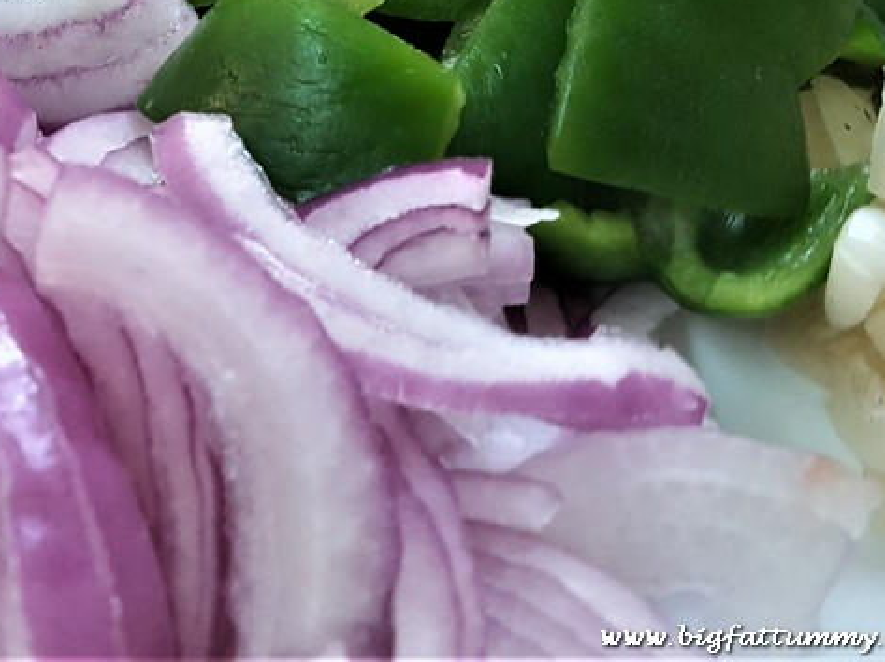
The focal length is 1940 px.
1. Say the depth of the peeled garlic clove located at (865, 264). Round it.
The depth of the peeled garlic clove located at (865, 264) is 18 cm.
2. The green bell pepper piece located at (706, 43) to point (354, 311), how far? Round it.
In the real scene, the green bell pepper piece located at (706, 43) and point (354, 311) are separated by 5 cm, point to point.
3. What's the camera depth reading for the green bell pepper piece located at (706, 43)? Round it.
The green bell pepper piece located at (706, 43) has a depth from the camera of 19 cm.
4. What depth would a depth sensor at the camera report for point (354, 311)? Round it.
The range from the camera to point (354, 311) is 17 cm.
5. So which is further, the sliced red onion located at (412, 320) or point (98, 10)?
In this photo, of the sliced red onion located at (412, 320) and point (98, 10), the more distant one is point (98, 10).
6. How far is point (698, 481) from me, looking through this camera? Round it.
As far as I can tell, point (698, 481) is 17 cm from the camera.
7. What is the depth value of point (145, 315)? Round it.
From where the picture was taken, point (145, 315) is about 16 cm away.
